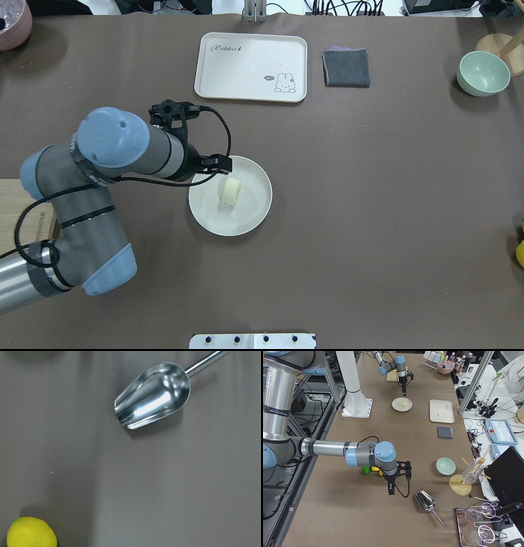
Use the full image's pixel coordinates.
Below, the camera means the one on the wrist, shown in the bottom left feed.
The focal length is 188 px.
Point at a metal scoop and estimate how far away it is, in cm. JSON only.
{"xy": [153, 395], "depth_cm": 35.6}
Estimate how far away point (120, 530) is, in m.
0.36
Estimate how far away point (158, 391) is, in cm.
35.6
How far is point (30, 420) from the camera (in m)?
0.37
